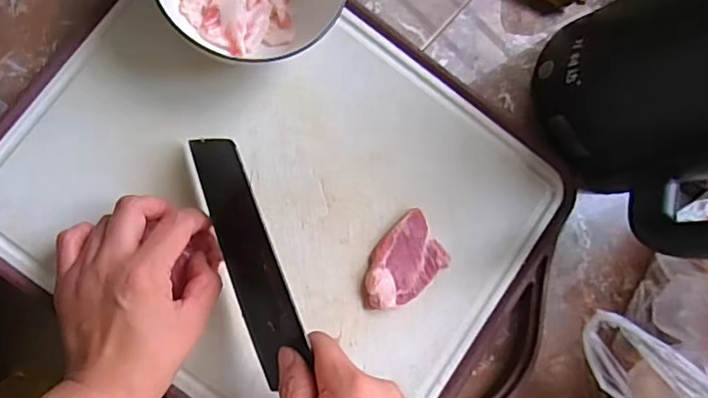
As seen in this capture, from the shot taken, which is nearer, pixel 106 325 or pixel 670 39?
pixel 106 325

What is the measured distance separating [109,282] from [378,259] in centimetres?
18.6

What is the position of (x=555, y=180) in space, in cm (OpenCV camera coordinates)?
(14.5, -1.4, 46.1)

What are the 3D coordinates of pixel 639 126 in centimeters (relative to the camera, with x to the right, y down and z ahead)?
(18.2, -4.8, 41.7)

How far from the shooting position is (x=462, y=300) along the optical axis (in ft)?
1.416

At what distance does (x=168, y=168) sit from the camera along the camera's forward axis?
374 millimetres

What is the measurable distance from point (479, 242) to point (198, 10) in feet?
0.853

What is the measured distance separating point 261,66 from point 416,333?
219 mm

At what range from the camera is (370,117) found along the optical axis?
1.375 feet

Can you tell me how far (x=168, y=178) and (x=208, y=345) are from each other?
0.117 meters

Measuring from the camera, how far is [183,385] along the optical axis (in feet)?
1.210

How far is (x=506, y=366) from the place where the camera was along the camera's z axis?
0.454m

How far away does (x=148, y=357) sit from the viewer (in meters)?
0.302

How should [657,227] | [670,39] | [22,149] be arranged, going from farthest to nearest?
[657,227] > [670,39] > [22,149]

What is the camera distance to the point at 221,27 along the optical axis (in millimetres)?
366

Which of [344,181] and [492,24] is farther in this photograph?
[492,24]

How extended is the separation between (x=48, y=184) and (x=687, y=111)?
0.406 m

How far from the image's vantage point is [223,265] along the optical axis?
376 millimetres

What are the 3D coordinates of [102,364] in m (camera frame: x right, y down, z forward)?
(-0.137, 0.091, 0.292)

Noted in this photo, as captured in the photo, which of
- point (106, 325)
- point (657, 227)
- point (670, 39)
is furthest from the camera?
point (657, 227)

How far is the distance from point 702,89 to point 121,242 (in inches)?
13.92

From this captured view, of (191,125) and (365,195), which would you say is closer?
(191,125)

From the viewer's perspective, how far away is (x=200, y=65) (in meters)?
0.383
